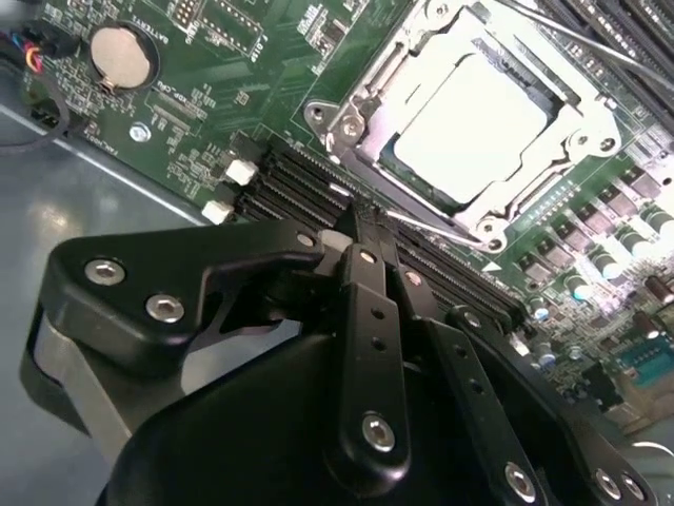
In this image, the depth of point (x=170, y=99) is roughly 6 inches.
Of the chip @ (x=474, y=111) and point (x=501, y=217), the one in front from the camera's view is the chip @ (x=474, y=111).
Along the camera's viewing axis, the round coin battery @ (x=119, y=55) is 6 inches out.
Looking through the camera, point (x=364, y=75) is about 6 inches away.
